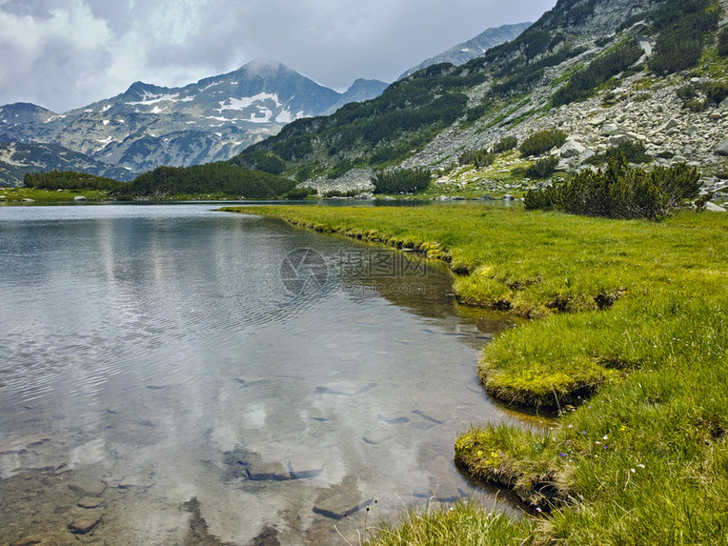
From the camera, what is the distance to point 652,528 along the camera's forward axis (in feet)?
13.4

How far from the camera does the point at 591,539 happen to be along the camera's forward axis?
4381 millimetres

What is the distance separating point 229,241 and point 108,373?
117ft

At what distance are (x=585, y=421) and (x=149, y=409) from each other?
32.4 feet

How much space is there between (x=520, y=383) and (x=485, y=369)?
4.66 feet

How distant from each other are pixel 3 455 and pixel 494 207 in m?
69.6

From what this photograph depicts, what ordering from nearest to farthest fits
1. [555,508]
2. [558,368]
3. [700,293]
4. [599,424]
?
1. [555,508]
2. [599,424]
3. [558,368]
4. [700,293]

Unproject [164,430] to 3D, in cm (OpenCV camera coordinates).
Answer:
(-457, 360, 918)

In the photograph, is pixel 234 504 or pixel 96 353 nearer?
pixel 234 504

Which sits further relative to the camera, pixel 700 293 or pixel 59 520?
pixel 700 293

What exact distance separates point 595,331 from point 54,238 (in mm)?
60460

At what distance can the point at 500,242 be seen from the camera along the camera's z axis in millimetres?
27721

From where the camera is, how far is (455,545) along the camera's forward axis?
4552 mm

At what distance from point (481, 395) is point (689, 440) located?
4790 mm

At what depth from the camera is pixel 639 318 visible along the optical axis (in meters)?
11.7

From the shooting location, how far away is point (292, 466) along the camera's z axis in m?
7.83

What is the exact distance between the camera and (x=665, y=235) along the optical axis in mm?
25879

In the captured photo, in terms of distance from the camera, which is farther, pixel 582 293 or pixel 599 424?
pixel 582 293

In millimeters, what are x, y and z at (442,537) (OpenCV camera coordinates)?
(902, 3049, 4701)

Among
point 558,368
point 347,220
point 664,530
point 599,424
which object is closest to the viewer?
point 664,530

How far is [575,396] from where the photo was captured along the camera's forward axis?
9791 millimetres

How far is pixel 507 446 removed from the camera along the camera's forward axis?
24.6 feet

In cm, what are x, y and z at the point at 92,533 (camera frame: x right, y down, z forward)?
(-417, 400, 614)
